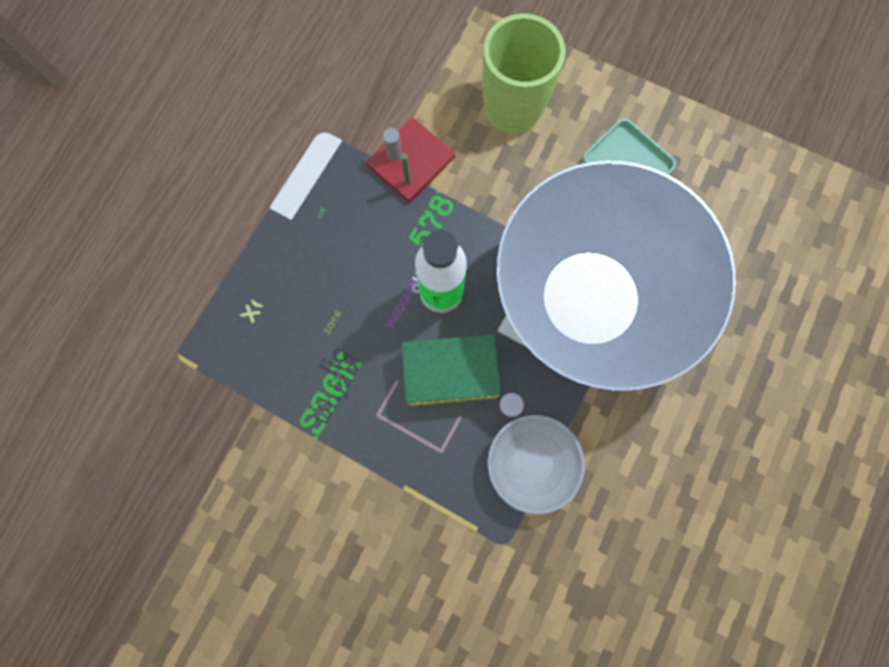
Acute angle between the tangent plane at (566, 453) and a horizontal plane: 45 degrees
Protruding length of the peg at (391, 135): 1.6 inches
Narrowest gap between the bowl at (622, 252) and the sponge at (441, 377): 1.4 inches
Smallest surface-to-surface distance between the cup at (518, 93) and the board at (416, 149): 2.2 inches
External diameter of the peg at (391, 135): 0.7 inches
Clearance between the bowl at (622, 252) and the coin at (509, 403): 2.6 inches
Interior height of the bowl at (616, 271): 3.8 inches
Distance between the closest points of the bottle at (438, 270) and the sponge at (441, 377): 1.4 inches
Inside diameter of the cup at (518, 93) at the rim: 2.8 inches
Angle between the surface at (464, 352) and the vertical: 90 degrees
